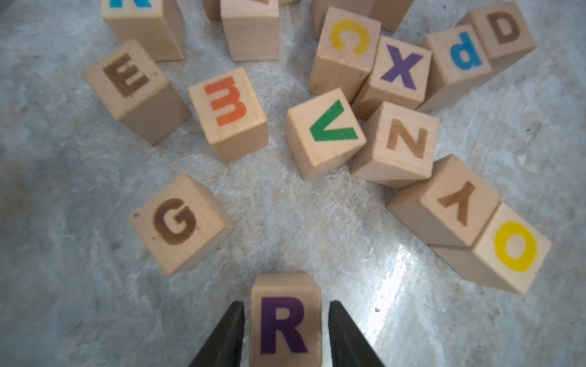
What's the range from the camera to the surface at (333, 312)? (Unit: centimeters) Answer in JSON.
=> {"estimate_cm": 8.5}
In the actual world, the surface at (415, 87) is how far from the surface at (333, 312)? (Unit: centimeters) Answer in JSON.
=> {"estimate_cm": 10.8}
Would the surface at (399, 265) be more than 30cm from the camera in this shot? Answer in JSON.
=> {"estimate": false}
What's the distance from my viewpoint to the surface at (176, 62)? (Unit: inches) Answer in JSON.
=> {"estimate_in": 5.3}
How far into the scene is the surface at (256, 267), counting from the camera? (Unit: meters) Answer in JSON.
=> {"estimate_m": 0.116}
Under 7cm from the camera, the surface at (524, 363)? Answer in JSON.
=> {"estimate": false}
